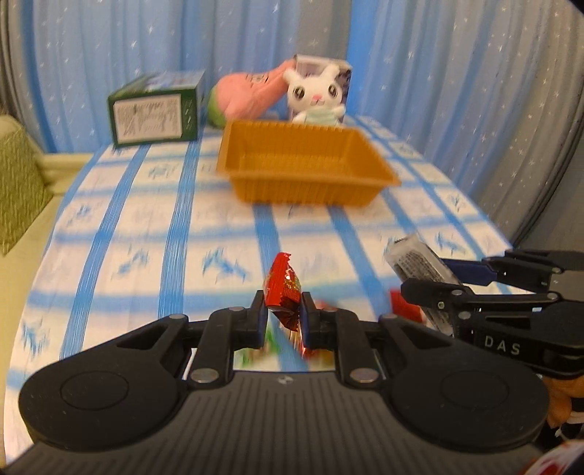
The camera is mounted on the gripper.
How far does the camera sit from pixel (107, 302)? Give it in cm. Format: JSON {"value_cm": 25.8}
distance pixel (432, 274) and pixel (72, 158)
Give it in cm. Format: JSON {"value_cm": 122.0}
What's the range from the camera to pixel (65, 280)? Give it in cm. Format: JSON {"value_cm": 26.2}
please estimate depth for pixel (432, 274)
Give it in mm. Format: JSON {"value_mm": 177}
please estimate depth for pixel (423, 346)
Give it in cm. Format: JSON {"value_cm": 7.5}
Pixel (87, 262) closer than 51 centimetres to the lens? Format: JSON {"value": true}
